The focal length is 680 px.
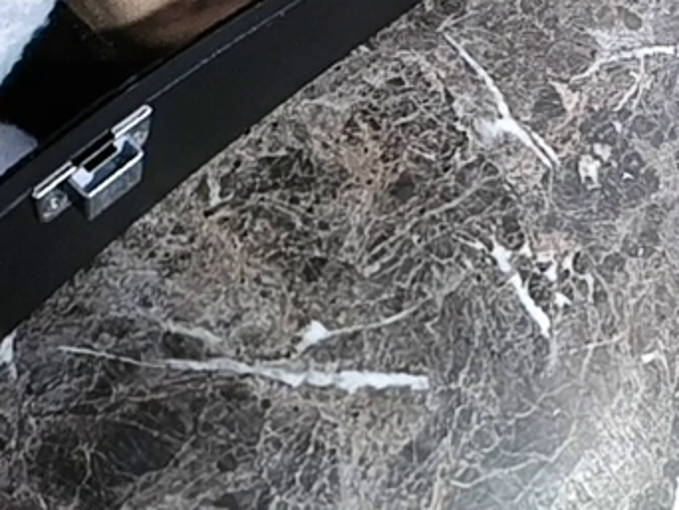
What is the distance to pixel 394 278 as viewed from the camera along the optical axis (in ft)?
0.751

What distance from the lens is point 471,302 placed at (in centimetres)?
23.6

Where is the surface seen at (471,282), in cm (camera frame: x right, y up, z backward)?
(4.7, -1.0, -23.9)

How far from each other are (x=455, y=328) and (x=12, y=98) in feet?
0.533

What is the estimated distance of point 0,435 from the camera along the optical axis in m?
0.173

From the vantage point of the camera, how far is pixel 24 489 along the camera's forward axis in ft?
0.558

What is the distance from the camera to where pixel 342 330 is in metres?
0.217

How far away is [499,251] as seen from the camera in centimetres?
24.7

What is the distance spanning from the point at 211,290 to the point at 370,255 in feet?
0.181

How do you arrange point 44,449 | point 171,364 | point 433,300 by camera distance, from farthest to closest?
point 433,300
point 171,364
point 44,449

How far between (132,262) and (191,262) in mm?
19

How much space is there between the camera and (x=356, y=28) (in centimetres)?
22.7

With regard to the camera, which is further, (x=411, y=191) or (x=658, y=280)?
(x=658, y=280)

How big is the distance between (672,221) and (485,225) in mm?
104

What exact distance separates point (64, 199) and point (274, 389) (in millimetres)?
95

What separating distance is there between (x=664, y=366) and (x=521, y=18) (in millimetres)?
166

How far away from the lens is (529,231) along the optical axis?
0.255m

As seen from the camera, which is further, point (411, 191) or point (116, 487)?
point (411, 191)

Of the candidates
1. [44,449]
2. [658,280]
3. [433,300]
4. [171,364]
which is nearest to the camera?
[44,449]

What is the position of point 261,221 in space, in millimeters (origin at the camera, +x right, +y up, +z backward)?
(-25, 11, -220)

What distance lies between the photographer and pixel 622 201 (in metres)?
0.278

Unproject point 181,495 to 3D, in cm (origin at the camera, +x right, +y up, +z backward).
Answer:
(-4.6, -6.9, -18.5)

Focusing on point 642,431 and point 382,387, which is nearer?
point 382,387
